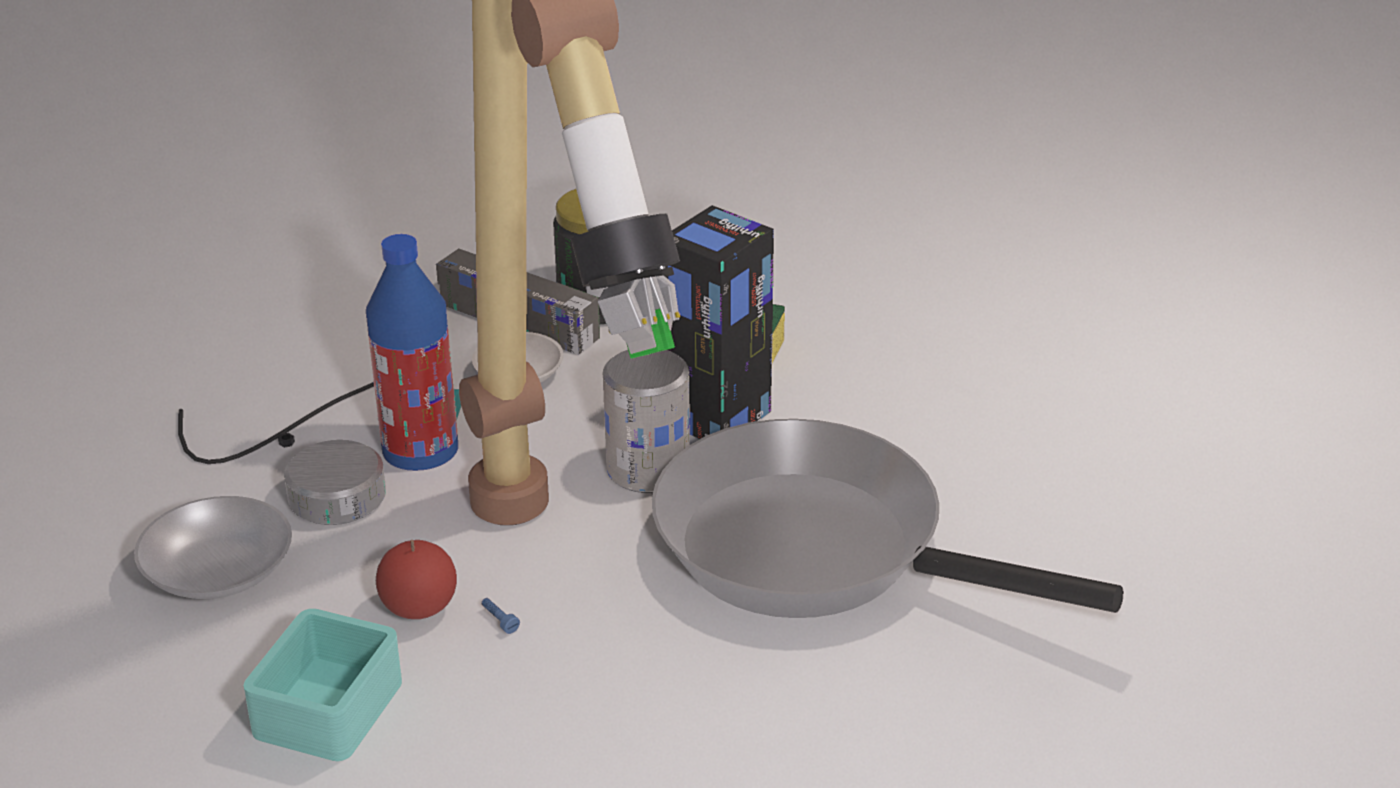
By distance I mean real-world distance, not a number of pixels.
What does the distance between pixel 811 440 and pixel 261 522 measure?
1.573 feet

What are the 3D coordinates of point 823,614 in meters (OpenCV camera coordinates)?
(0.100, 0.178, 1.663)

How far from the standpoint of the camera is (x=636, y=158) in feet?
7.59

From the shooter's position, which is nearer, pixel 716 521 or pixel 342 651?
pixel 342 651

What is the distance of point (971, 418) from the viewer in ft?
6.21

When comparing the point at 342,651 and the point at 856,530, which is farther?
the point at 856,530

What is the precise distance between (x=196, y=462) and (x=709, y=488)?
1.519ft

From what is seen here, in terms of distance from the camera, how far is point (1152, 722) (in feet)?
5.13

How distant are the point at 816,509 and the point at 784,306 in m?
0.28

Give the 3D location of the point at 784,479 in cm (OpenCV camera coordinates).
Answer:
(7.4, 7.5, 181.1)

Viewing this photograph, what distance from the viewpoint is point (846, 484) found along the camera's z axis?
1.80 metres

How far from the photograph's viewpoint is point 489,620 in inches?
65.55

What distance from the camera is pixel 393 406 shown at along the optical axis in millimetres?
1796

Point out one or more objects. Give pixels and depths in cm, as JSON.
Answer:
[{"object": "bowl", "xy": [213, 546], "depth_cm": 174.0}]

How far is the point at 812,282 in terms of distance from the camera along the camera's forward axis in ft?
6.86

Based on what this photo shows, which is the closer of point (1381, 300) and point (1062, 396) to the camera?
point (1062, 396)

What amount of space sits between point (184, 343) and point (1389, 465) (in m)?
1.13

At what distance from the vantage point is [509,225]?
1.58 meters
